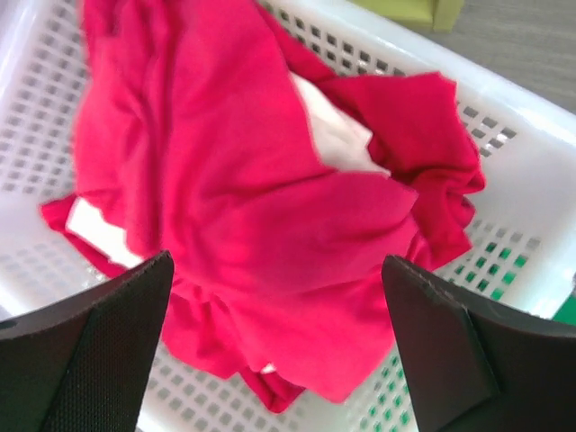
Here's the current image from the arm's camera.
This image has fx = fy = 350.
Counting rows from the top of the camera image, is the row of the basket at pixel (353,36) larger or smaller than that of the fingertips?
smaller
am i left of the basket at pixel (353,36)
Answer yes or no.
yes
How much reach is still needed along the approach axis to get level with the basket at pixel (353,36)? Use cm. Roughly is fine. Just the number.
11
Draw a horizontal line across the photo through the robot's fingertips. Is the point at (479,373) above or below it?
below
